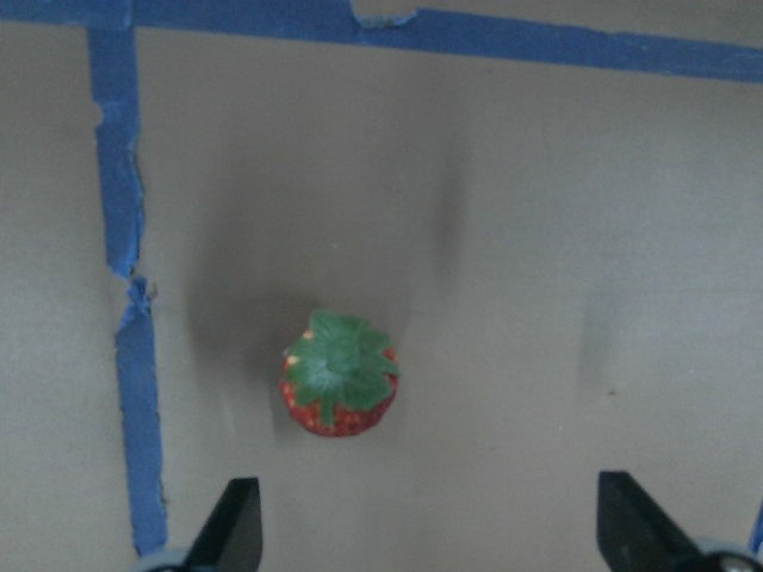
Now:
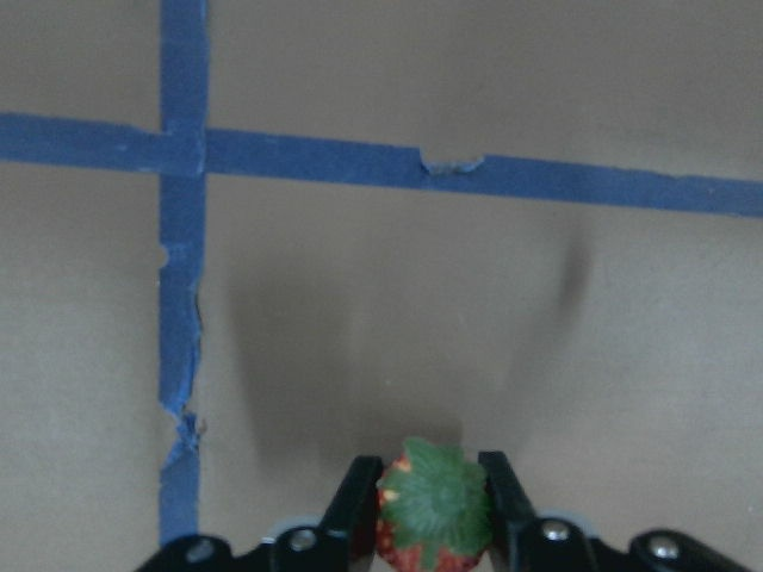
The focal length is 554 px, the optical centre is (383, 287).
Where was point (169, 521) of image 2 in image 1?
[128, 386]
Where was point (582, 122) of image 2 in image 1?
out of view
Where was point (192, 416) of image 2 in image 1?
[142, 280]
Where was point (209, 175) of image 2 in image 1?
[137, 29]
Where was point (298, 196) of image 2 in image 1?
[230, 50]
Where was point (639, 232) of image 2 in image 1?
[574, 91]
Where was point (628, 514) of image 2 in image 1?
[574, 376]
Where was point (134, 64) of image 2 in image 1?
out of view
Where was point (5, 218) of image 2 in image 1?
out of view
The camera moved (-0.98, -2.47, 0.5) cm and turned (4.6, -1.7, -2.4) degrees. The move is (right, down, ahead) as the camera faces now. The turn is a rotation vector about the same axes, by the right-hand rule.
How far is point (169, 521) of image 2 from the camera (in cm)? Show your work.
Same point in image 1: (128, 386)
Lens distortion: small
With the camera's turn undone = (128, 386) rotated by (-4.6, 1.7, 2.4) degrees = (139, 420)
Parallax in y = 420 - 521 = -101 px
Pixels from centre = 420 - 287 = 133 px
Depth = (focal length * move down - pixels from centre * move ahead) / parallax = (554 * (-2.47) - 133 * 0.5) / (-101) = (-1368.38 - 66.5) / (-101) = -1434.88 / (-101) = 14.2 cm
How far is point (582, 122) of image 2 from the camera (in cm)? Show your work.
Same point in image 1: out of view, so can't triangulate
Depth by eye ≈ 13.9 cm
